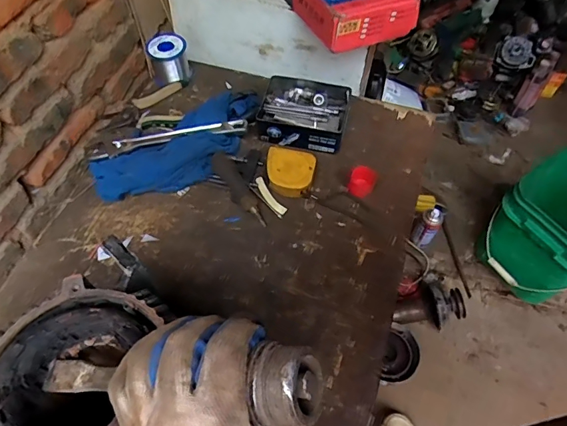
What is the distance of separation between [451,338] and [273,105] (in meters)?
0.920

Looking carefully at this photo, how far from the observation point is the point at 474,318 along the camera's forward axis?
1.217m

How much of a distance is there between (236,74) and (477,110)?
0.903m

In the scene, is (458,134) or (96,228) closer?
(96,228)

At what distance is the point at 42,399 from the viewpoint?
1.039 feet

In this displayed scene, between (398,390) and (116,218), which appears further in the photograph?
(398,390)

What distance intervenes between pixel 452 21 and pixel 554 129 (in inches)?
17.11

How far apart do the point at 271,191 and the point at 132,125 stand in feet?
0.772

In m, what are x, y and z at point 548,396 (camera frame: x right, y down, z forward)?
(0.682, 0.471, 1.095)

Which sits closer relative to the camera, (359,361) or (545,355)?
(359,361)

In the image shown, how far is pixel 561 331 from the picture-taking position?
45.55 inches

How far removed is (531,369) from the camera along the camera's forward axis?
1139 millimetres

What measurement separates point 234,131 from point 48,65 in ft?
1.050

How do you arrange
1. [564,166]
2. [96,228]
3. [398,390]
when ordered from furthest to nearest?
[398,390]
[564,166]
[96,228]

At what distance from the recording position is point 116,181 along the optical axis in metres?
0.569

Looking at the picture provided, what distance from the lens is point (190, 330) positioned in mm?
237

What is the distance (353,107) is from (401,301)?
0.758 m

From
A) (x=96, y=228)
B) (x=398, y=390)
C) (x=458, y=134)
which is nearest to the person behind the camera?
(x=96, y=228)

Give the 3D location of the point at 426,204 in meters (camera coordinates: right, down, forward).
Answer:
(0.433, -0.025, 1.285)

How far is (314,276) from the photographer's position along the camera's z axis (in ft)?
1.785

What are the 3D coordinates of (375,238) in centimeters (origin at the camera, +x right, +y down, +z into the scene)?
(12.2, 3.4, 57.0)

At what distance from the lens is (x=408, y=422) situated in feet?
3.629

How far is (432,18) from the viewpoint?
1.190 m
